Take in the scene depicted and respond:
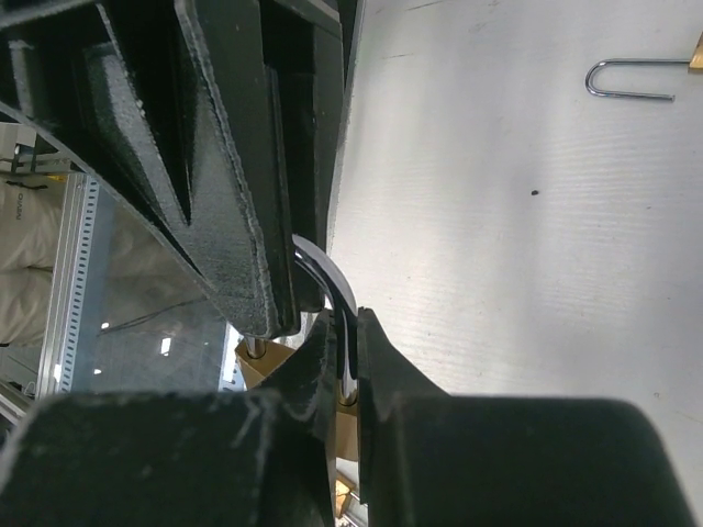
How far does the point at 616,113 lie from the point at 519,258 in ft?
0.362

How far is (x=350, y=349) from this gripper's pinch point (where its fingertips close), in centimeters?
3.1

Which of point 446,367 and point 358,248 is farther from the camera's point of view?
point 358,248

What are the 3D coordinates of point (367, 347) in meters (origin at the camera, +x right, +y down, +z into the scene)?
(0.003, 0.020, 0.105)

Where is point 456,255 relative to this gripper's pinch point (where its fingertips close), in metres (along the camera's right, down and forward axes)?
(0.080, -0.026, 0.176)

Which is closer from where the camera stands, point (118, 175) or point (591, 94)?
point (118, 175)

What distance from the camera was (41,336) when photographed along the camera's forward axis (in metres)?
1.022

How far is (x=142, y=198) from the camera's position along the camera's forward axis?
112 millimetres

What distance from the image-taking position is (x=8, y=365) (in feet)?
3.211

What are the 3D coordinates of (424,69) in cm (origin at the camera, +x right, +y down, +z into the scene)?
(5.9, -16.3, 35.2)

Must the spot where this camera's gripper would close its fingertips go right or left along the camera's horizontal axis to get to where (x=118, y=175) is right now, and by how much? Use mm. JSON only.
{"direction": "left", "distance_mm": 60}

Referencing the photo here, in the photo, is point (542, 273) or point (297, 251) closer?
point (297, 251)

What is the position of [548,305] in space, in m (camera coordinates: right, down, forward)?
(0.131, 0.026, 0.286)

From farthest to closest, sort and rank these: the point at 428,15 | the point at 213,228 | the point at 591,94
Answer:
the point at 428,15, the point at 591,94, the point at 213,228

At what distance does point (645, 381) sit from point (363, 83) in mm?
317

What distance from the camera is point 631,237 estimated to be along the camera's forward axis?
0.263m

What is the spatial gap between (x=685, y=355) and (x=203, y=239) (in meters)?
0.273

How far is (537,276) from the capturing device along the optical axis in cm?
29.1

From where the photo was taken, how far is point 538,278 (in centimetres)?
29.1

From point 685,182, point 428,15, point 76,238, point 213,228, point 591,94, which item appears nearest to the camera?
point 213,228

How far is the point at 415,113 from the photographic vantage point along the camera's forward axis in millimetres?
354

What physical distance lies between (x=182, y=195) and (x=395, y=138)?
285 mm

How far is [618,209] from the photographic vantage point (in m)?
0.268

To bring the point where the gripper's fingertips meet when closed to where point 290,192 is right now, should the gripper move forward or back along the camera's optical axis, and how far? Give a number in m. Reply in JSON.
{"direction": "back", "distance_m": 0.024}

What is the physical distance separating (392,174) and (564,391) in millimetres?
209

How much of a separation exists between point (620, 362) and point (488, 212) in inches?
5.11

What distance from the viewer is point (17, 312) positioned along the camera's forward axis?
96.2 cm
